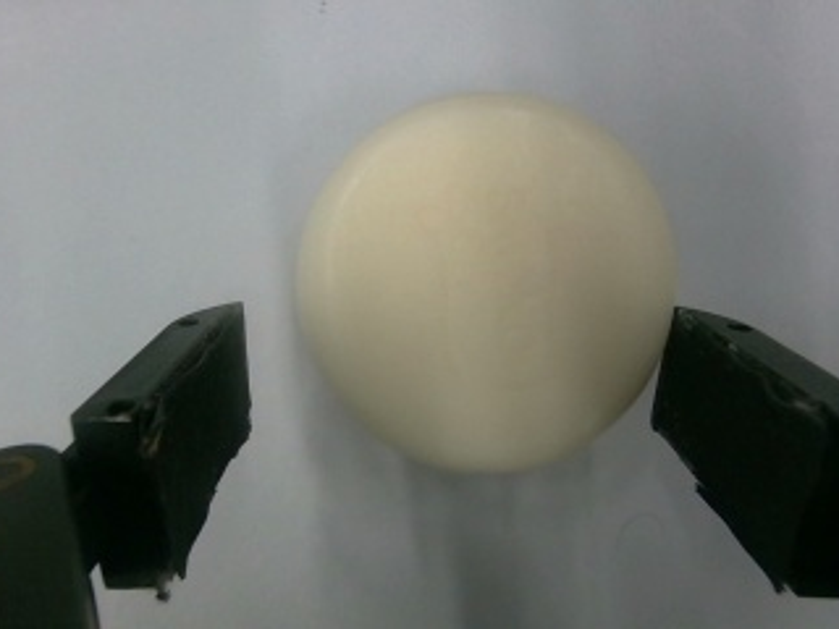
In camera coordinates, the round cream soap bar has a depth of 9cm.
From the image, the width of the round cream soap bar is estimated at 6cm.
